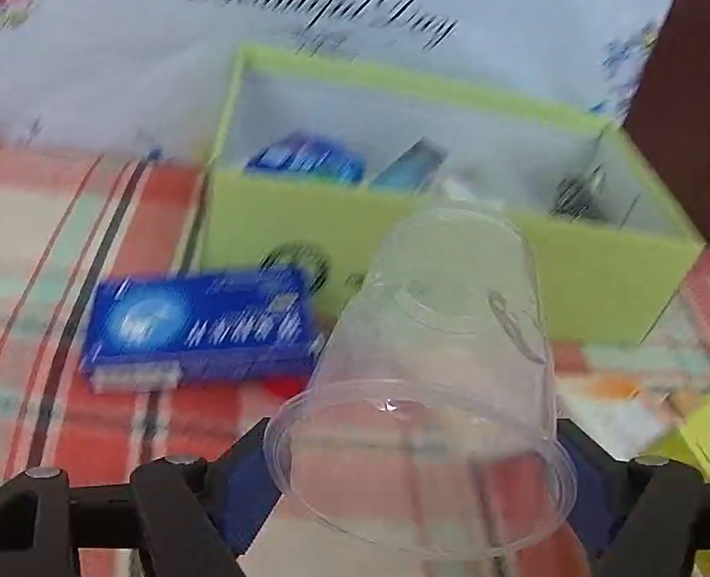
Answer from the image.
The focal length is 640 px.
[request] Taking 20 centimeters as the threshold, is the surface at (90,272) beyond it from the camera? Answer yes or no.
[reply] Yes
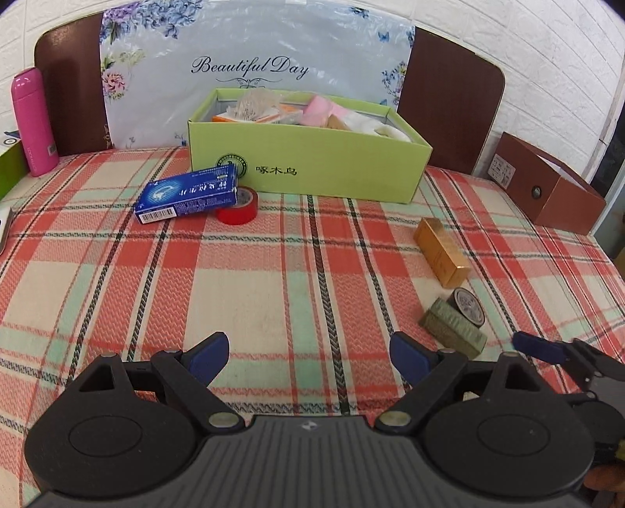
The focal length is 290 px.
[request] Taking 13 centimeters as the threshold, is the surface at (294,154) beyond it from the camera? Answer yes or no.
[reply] Yes
